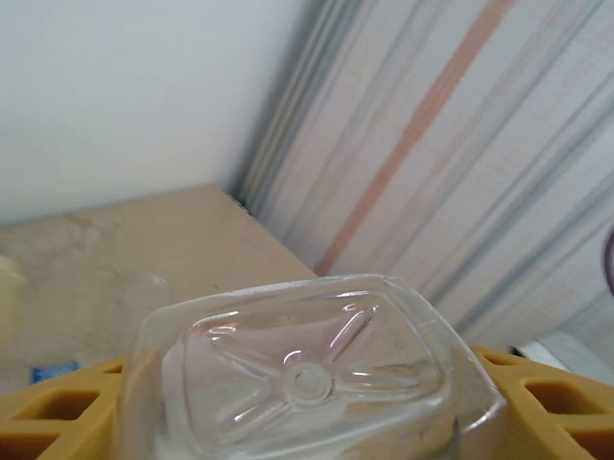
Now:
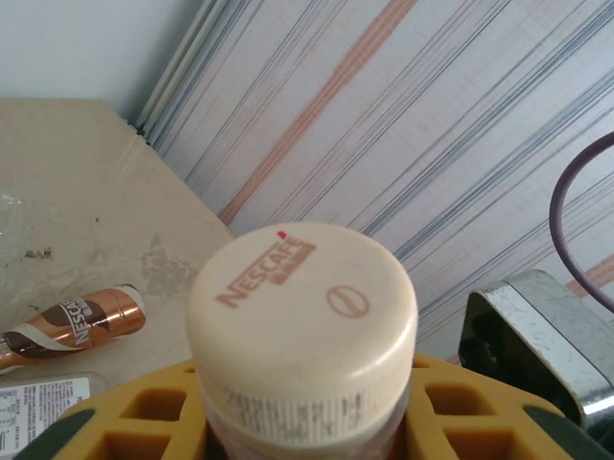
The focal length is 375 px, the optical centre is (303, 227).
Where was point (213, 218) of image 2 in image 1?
[310, 273]
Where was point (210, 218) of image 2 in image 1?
[307, 274]
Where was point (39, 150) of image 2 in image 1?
[172, 234]
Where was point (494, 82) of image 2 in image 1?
[568, 118]
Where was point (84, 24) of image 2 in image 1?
[198, 131]
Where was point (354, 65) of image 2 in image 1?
[423, 123]
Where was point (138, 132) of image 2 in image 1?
[241, 204]
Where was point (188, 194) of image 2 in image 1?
[287, 254]
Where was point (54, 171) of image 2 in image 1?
[183, 249]
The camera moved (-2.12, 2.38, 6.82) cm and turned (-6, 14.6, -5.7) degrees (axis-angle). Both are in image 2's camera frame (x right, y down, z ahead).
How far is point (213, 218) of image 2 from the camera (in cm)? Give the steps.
Same point in image 1: (310, 273)
Lens distortion: small
Corrected for the turn = (310, 273) rotated by (6, -14.6, 5.7) degrees = (210, 230)
Shift in y = 230 - 218 = 12 px
Pixels from centre = 230 - 227 = 3 px
Depth = (focal length * move down - pixels from centre * move ahead) / shift = (375 * 2.38 - 3 * 6.82) / 12 = (892.5 - 20.46) / 12 = 872.04 / 12 = 72.7 cm
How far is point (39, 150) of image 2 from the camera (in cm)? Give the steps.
Same point in image 1: (172, 234)
Lens distortion: small
Corrected for the turn = (172, 234) rotated by (6, -14.6, 5.7) degrees = (52, 173)
Shift in y = 173 - 150 = 23 px
Pixels from centre = 173 - 227 = -54 px
Depth = (focal length * move down - pixels from centre * move ahead) / shift = (375 * 2.38 - (-54) * 6.82) / 23 = (892.5 - (-368.28)) / 23 = 1260.78 / 23 = 54.8 cm
